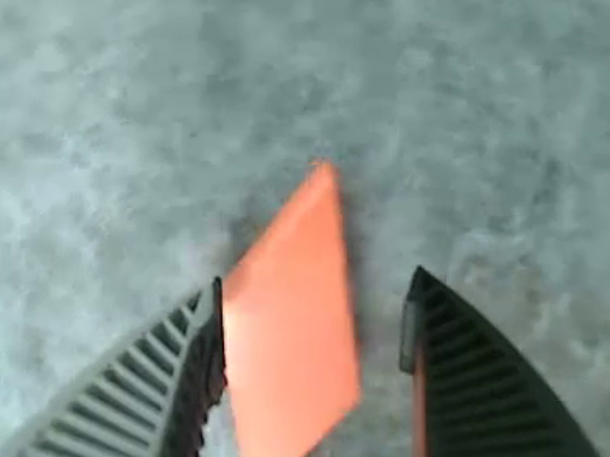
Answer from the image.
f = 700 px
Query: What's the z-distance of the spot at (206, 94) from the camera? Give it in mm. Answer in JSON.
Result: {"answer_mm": 122}
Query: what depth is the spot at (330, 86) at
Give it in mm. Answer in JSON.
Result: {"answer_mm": 123}
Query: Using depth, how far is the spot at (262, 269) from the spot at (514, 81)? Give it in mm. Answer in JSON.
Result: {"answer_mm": 56}
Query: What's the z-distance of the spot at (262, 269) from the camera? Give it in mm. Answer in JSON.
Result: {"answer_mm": 126}
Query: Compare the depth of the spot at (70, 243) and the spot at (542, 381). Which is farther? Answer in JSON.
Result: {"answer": "spot at (70, 243)"}
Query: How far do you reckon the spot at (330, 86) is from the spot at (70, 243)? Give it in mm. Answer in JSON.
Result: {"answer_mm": 57}
